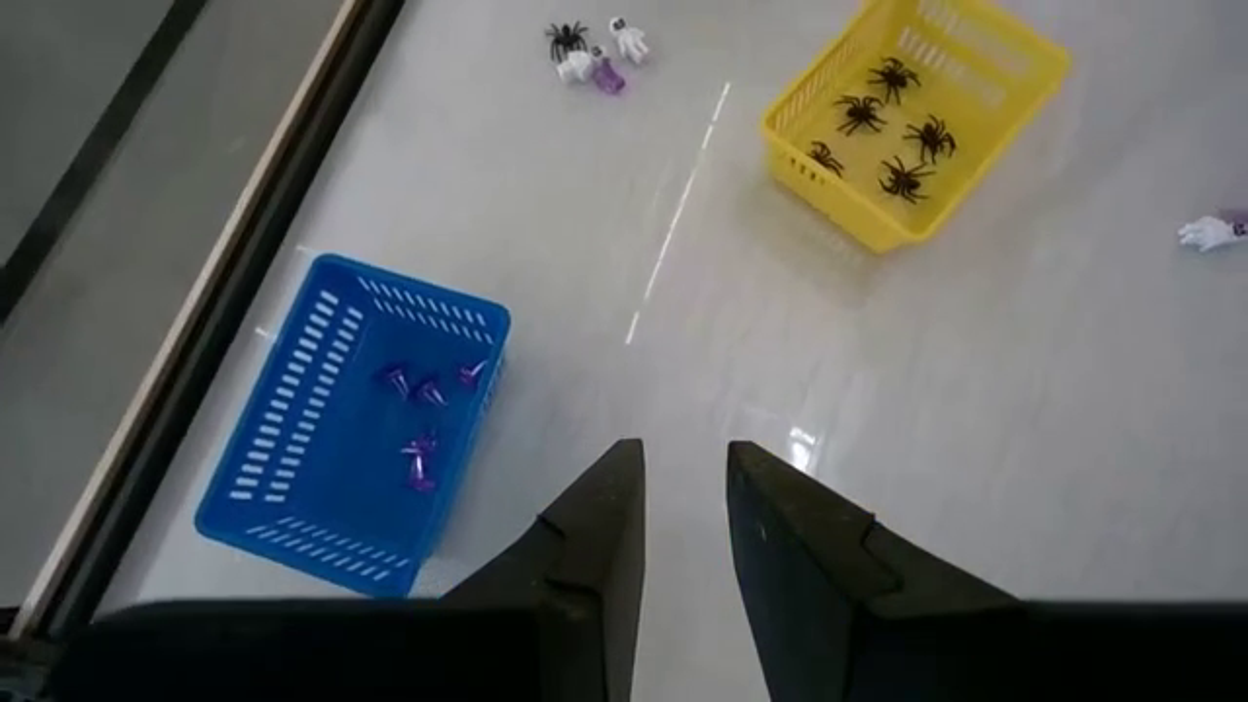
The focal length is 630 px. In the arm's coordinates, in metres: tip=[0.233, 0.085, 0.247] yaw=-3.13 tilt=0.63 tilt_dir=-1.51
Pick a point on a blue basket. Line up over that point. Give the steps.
Blue basket: pixel (309, 504)
Spot straight below the gripper: (666, 517)
Error right in the picture ≈ -0.201 m
Error up in the picture ≈ 0.006 m
Picture right, in the arm's axes = (cos(yaw), sin(yaw)) = (cos(-3.13), sin(-3.13)) = (-1.000, -0.012)
Picture up, in the arm's axes = (-sin(yaw), cos(yaw)) = (0.012, -1.000)
Move = error right × picture right + error up × picture up = -0.201 × (-1.000, -0.012) + 0.006 × (0.012, -1.000) = (0.201, -0.004) m
Goal = tip + move = (0.233, 0.085) + (0.201, -0.004) = (0.434, 0.081) m
Length of the move = √(0.201² + (-0.004)²) = 0.201 m
Already lined up (within 0.02 m)? 0.201 ≥ 0.02, so no
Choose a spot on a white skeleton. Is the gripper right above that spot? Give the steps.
White skeleton: pixel (630, 38)
Spot straight below the gripper: (666, 517)
Error right in the picture ≈ -0.019 m
Error up in the picture ≈ 0.306 m
Picture right, in the arm's axes = (cos(yaw), sin(yaw)) = (cos(-3.13), sin(-3.13)) = (-1.000, -0.012)
Picture up, in the arm's axes = (-sin(yaw), cos(yaw)) = (0.012, -1.000)
Move = error right × picture right + error up × picture up = -0.019 × (-1.000, -0.012) + 0.306 × (0.012, -1.000) = (0.023, -0.306) m
Goal = tip + move = (0.233, 0.085) + (0.023, -0.306) = (0.256, -0.221) m
Length of the move = √(0.023² + (-0.306)²) = 0.307 m
Lined up (within 0.02 m)? 0.307 ≥ 0.02, so no
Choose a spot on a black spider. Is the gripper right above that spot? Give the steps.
Black spider: pixel (894, 77)
Spot straight below the gripper: (666, 517)
Error right in the picture ≈ 0.152 m
Error up in the picture ≈ 0.277 m
Picture right, in the arm's axes = (cos(yaw), sin(yaw)) = (cos(-3.13), sin(-3.13)) = (-1.000, -0.012)
Picture up, in the arm's axes = (-sin(yaw), cos(yaw)) = (0.012, -1.000)
Move = error right × picture right + error up × picture up = 0.152 × (-1.000, -0.012) + 0.277 × (0.012, -1.000) = (-0.149, -0.279) m
Goal = tip + move = (0.233, 0.085) + (-0.149, -0.279) = (0.084, -0.194) m
Length of the move = √((-0.149)² + (-0.279)²) = 0.316 m
Lined up (within 0.02 m)? 0.316 ≥ 0.02, so no
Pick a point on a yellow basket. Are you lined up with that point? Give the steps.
Yellow basket: pixel (989, 67)
Spot straight below the gripper: (666, 517)
Error right in the picture ≈ 0.200 m
Error up in the picture ≈ 0.263 m
Picture right, in the arm's axes = (cos(yaw), sin(yaw)) = (cos(-3.13), sin(-3.13)) = (-1.000, -0.012)
Picture up, in the arm's axes = (-sin(yaw), cos(yaw)) = (0.012, -1.000)
Move = error right × picture right + error up × picture up = 0.200 × (-1.000, -0.012) + 0.263 × (0.012, -1.000) = (-0.197, -0.265) m
Goal = tip + move = (0.233, 0.085) + (-0.197, -0.265) = (0.036, -0.180) m
Length of the move = √((-0.197)² + (-0.265)²) = 0.330 m
Lined up (within 0.02 m)? 0.330 ≥ 0.02, so no
